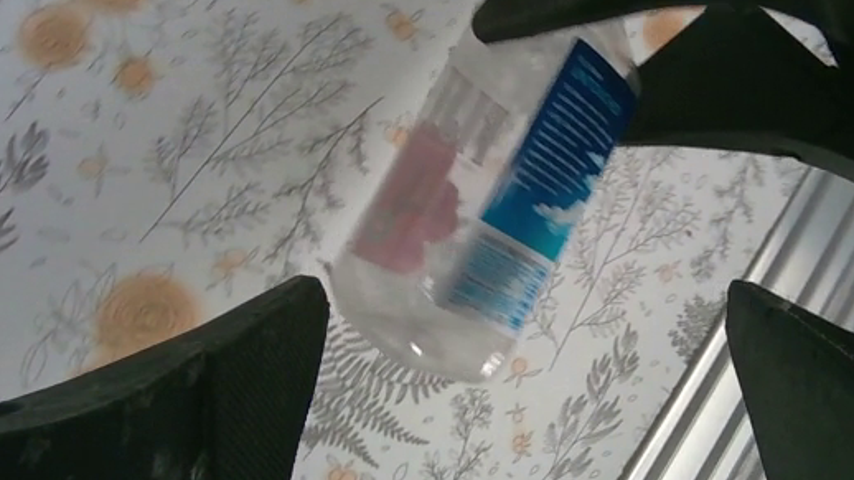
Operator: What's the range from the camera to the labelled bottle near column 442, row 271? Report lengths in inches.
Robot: about 7.2 inches
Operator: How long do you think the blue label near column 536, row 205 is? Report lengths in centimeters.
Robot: about 8.6 centimeters
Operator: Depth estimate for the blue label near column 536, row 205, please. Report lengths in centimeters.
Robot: about 19.5 centimeters
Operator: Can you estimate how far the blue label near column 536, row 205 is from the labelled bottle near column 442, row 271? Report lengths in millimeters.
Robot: about 35 millimeters
